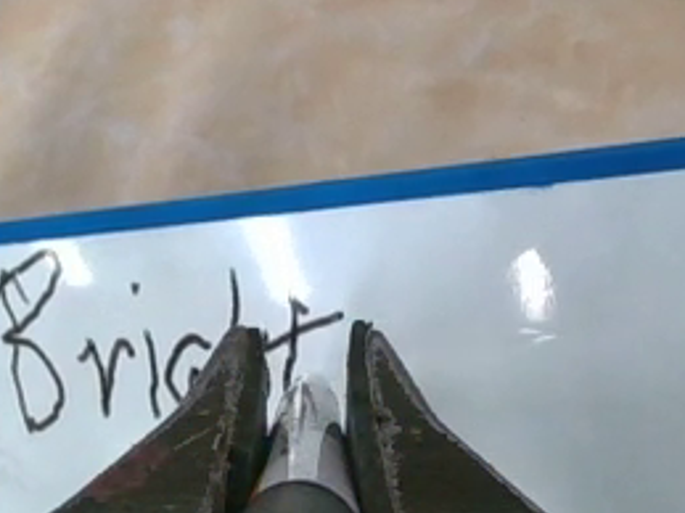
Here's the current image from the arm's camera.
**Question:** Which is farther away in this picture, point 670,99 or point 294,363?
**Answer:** point 670,99

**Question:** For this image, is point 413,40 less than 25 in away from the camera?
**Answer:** yes

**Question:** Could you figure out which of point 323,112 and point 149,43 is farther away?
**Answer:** point 149,43

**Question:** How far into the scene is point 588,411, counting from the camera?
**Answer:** 8.0 in

